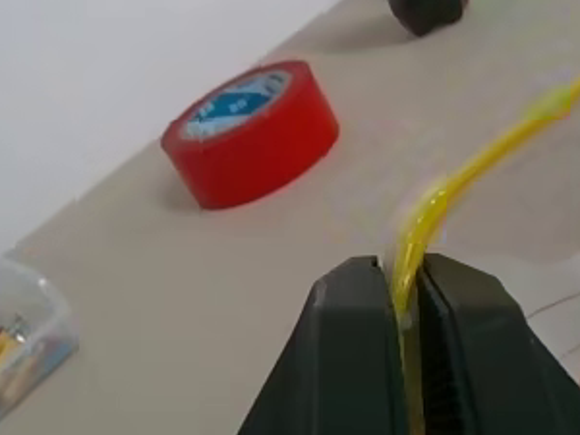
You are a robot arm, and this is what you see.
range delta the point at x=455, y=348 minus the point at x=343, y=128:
-42.7 centimetres
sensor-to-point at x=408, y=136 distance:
44.5 centimetres
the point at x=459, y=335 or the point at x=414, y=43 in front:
the point at x=459, y=335
